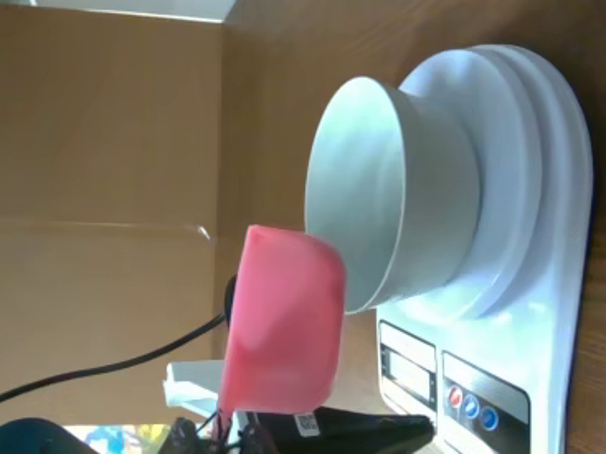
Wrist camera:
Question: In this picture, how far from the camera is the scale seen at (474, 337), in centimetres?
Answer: approx. 27.0 centimetres

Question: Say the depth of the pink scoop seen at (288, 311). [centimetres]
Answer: approx. 10.3 centimetres

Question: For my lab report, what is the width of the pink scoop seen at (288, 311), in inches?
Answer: approx. 0.8 inches

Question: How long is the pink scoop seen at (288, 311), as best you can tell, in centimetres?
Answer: approx. 3.6 centimetres

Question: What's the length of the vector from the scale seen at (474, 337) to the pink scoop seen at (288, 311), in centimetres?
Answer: approx. 20.4 centimetres

